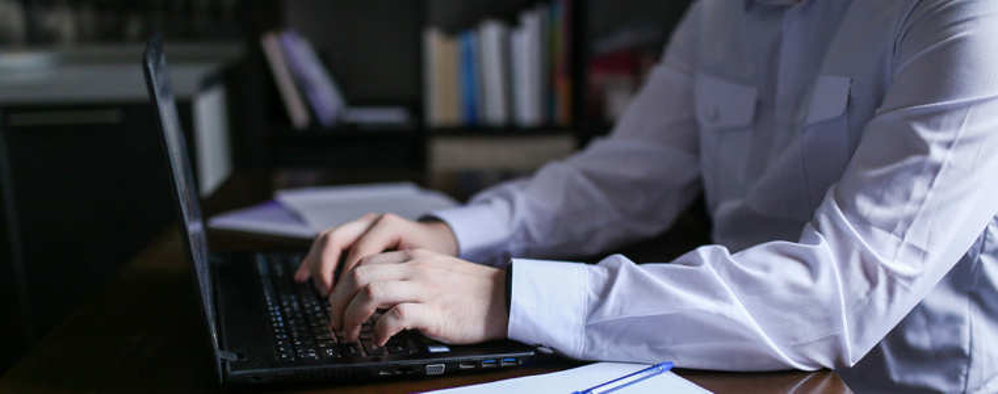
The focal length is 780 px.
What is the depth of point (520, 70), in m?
2.45
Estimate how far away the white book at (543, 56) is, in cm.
246.3
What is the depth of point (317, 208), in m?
1.18
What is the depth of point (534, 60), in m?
2.46
